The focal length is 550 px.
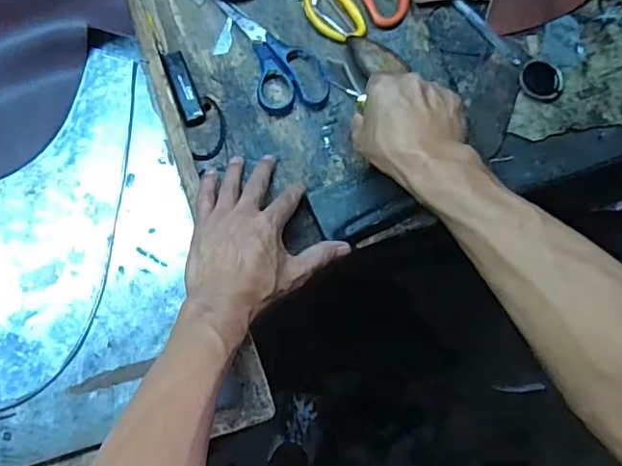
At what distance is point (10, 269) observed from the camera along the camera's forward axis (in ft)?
1.491

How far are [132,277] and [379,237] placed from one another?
0.233 metres

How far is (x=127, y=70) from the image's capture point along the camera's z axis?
50.9cm

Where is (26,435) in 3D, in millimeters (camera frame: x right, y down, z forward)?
(-241, 171, 430)

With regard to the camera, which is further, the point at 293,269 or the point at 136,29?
the point at 136,29

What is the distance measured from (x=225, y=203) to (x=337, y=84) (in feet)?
0.588

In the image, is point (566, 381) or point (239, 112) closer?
point (566, 381)

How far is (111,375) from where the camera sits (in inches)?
17.62

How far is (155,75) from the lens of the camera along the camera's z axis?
20.29 inches

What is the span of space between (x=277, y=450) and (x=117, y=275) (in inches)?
35.68

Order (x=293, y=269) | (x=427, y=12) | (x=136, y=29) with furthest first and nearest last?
(x=427, y=12), (x=136, y=29), (x=293, y=269)

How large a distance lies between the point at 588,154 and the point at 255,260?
0.356 m

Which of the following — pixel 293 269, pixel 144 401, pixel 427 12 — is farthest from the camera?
pixel 427 12

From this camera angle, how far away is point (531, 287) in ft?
1.266

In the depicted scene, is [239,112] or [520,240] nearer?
[520,240]

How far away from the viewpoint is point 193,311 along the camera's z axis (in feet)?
1.350

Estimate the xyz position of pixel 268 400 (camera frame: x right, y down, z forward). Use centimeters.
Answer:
(-4.0, 13.8, 46.3)

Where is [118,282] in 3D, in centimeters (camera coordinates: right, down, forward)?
(-17.4, 4.4, 46.6)

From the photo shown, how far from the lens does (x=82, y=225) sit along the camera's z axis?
0.473m

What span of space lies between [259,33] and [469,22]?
222mm

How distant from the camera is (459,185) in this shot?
0.425m

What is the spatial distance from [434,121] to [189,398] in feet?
0.943

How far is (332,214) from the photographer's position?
0.518m
